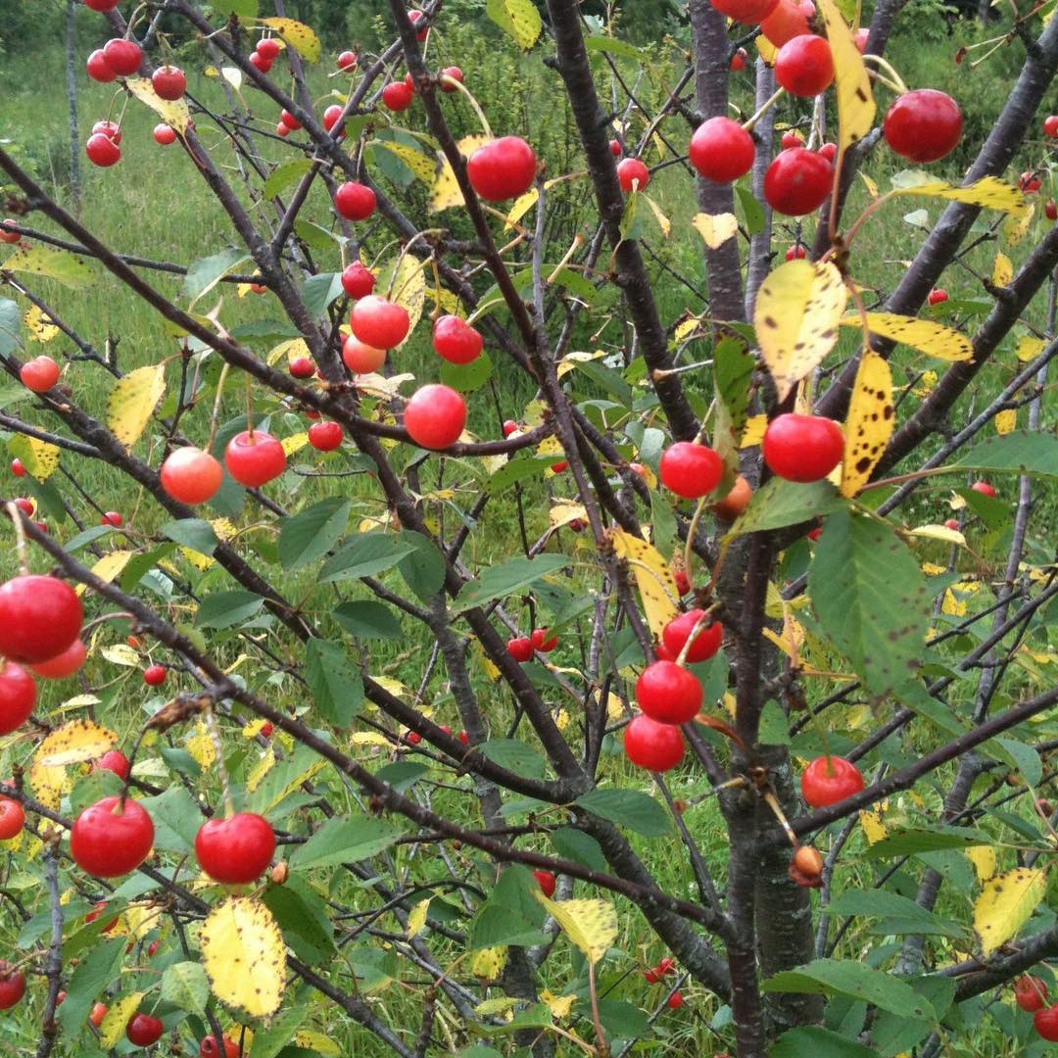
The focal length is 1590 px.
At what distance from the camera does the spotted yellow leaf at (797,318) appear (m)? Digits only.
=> 0.375
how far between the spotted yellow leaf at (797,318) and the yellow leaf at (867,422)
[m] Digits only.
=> 0.031
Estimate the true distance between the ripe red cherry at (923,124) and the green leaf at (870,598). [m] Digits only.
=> 0.139
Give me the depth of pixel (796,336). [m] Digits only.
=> 0.372
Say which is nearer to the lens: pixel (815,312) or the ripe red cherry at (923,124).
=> pixel (815,312)
